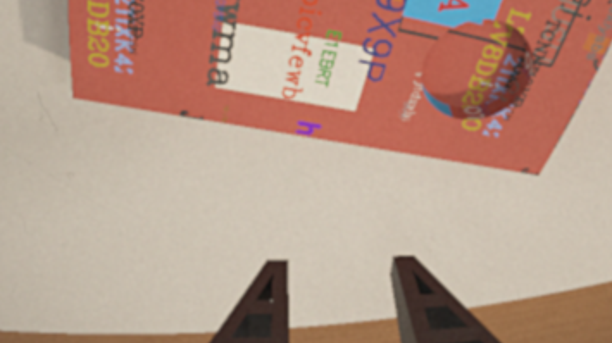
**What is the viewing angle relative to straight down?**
42°

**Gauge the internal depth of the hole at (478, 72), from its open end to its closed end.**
0.7 centimetres

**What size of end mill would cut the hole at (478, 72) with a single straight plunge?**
3.3 centimetres

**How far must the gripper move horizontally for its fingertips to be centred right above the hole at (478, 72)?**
4.2 centimetres

